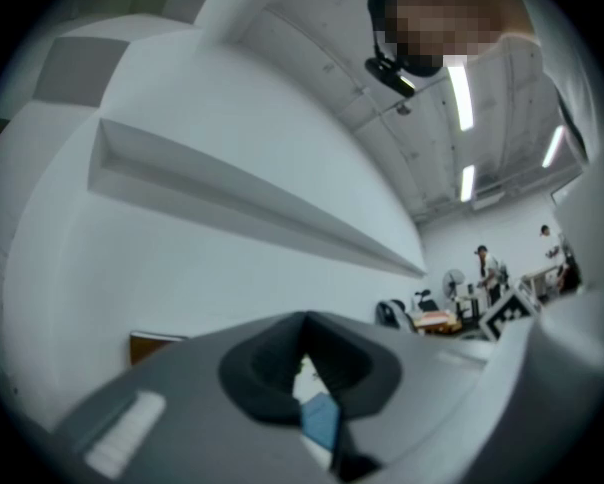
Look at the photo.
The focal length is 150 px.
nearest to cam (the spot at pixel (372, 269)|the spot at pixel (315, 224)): The spot at pixel (315, 224).
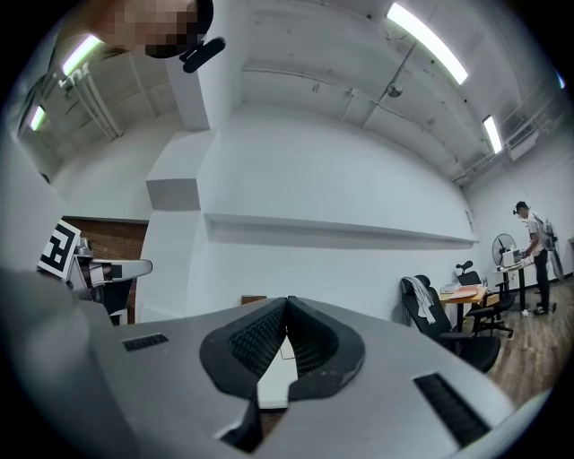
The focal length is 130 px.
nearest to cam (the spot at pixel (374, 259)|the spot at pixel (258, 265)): The spot at pixel (258, 265).
